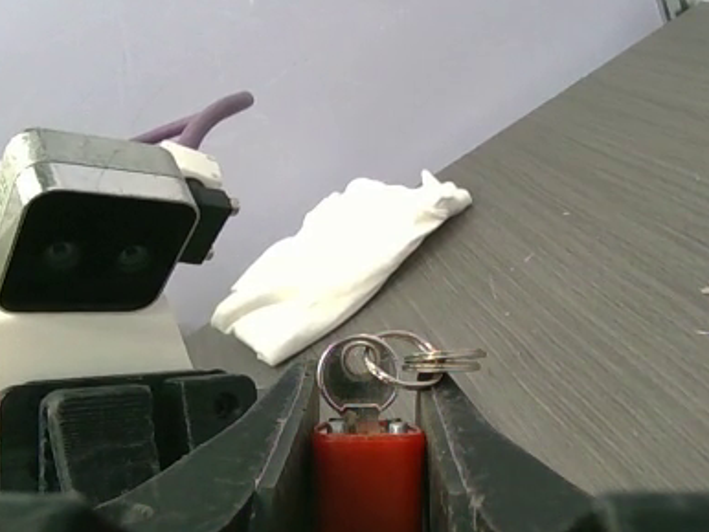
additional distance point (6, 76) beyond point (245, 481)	64.2 cm
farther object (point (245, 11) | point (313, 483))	point (245, 11)
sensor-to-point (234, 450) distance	9.7 cm
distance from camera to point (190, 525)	6.8 cm
